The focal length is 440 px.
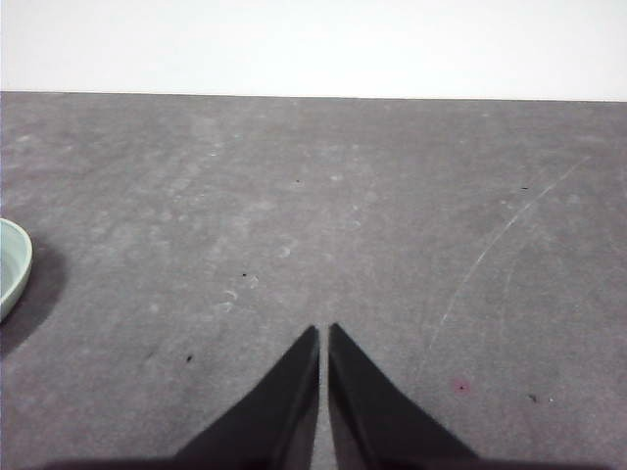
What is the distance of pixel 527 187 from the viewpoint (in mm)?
441

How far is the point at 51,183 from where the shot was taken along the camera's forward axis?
18.19 inches

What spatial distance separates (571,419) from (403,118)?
46.0cm

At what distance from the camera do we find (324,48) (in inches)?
25.83

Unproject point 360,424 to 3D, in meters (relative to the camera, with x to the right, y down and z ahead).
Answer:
(0.007, 0.033, 0.076)

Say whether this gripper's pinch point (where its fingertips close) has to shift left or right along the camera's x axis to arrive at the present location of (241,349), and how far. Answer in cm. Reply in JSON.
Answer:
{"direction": "left", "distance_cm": 5.0}

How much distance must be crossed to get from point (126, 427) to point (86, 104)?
0.603m

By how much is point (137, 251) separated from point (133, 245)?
0.010m

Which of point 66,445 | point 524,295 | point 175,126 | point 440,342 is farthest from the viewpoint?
point 175,126

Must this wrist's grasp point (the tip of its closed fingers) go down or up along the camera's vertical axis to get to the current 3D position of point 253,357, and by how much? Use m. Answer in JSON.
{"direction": "down", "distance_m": 0.045}

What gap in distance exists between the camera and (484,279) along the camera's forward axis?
0.323m

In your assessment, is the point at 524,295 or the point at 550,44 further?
the point at 550,44

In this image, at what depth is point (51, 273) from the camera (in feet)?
1.100

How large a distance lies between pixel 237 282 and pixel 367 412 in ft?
0.838

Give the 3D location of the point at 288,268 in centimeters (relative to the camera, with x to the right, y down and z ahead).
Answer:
(-2.5, 2.7, 33.7)

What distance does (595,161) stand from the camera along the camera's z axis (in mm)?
490

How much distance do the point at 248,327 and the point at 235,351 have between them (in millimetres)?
20

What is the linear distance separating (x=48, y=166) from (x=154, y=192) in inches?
5.97

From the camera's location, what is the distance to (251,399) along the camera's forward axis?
83 millimetres

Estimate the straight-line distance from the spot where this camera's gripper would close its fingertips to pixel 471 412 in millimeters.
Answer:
150

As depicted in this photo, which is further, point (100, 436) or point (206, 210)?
point (206, 210)

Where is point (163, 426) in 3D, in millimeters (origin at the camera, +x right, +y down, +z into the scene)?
(-81, 99, 228)

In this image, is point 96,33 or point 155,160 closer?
point 155,160

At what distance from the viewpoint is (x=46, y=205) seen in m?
0.423

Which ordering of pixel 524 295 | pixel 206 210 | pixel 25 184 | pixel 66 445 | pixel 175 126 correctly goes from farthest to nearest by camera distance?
pixel 175 126 > pixel 25 184 > pixel 206 210 > pixel 524 295 > pixel 66 445

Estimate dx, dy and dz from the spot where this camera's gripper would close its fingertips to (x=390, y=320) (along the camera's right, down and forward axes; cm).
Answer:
(4.4, 2.8, 16.6)

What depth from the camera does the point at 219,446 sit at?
0.228ft
